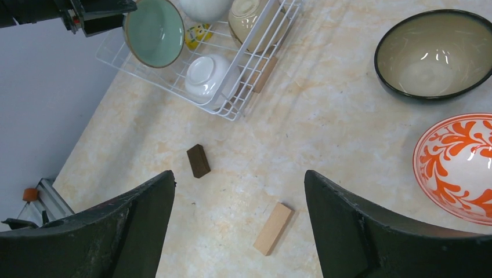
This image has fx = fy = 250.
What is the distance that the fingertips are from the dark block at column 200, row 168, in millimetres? 325 millimeters
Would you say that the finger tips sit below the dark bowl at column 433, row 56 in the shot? yes
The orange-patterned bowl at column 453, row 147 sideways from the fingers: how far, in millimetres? right: 244 millimeters
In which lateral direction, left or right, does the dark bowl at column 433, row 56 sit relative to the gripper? right
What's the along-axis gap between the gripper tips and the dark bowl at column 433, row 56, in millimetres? 219 millimeters
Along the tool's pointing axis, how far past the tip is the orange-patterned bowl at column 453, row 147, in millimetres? 98 millimeters
